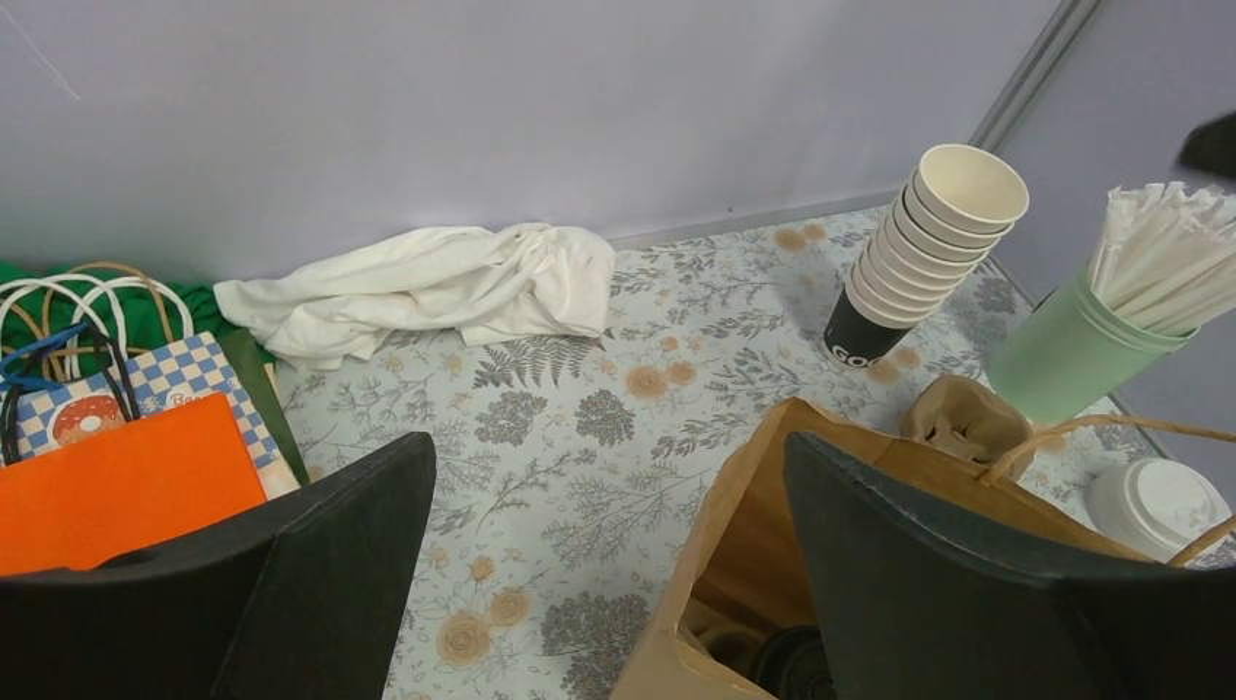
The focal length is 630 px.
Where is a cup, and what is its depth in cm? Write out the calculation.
Position in the image: (971, 190)
Edge pixels: (919, 163), (1022, 215)
Apparent size = sqrt((1022 - 919)^2 + (215 - 163)^2) = 115 px
True size ≈ 8.7 cm
Distance = focal length * true size / apparent size = 630 * 8.7 / 115 = 47.7 cm
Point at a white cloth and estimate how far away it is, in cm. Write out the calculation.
Position in the image: (507, 285)
Edge pixels: (225, 317), (613, 269)
Apparent size = sqrt((613 - 225)^2 + (317 - 269)^2) = 391 px
True size ≈ 38.6 cm
Distance = focal length * true size / apparent size = 630 * 38.6 / 391 = 62.2 cm
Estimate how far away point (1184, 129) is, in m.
0.645
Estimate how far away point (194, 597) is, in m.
0.064
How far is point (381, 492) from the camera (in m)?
0.113
